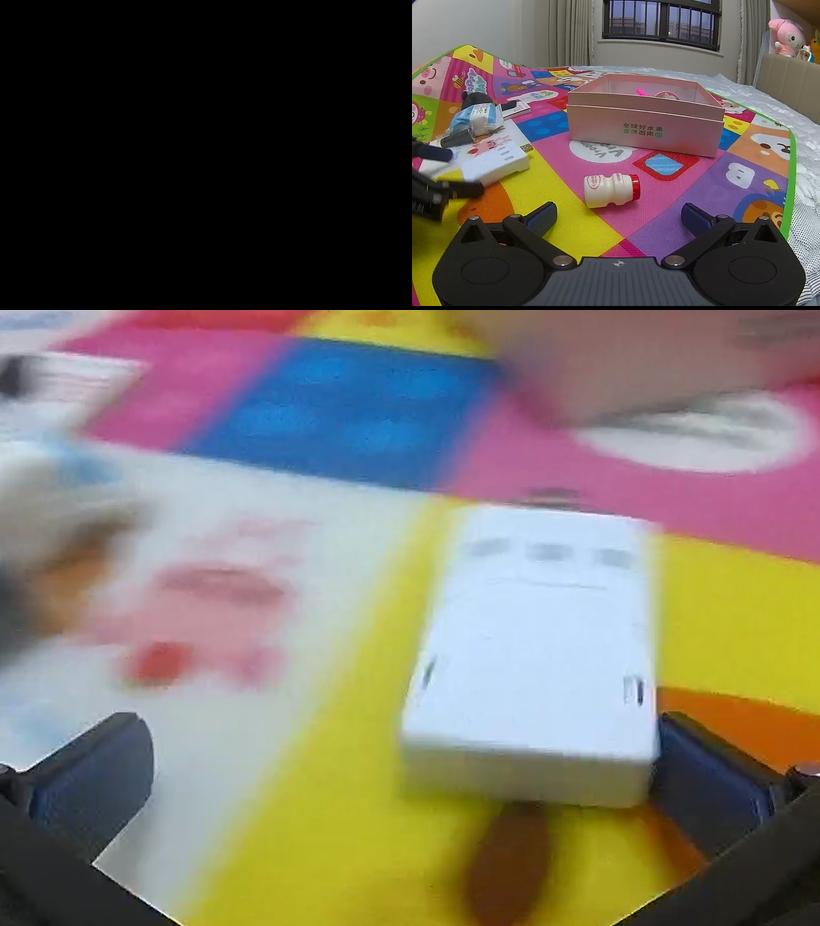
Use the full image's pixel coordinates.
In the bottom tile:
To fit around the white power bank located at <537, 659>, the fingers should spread 0.044 meters.
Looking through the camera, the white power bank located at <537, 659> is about 0.144 meters away.
